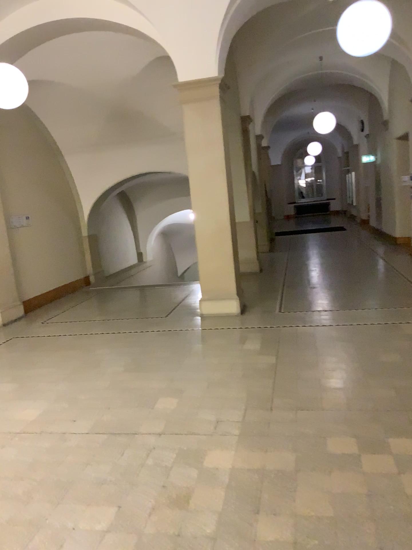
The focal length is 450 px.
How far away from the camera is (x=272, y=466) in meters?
2.85

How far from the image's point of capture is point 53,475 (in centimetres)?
299

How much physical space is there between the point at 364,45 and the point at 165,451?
4.01 m

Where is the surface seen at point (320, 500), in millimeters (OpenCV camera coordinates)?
(631, 1273, 2502)

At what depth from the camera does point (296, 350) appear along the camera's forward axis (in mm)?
4801

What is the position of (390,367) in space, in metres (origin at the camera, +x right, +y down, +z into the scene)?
(1.71, 0.90, 4.18)

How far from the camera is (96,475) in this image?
2941mm

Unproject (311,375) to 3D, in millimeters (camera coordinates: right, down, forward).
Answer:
(965, 973, 4137)

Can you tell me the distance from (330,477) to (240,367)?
1896mm

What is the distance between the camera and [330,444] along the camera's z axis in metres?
3.03

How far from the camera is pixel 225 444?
10.3 feet

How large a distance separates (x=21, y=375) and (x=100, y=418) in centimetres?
161

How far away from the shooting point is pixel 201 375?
14.5 feet

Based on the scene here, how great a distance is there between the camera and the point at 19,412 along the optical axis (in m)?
3.99

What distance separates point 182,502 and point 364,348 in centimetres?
278

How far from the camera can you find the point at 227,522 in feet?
7.90
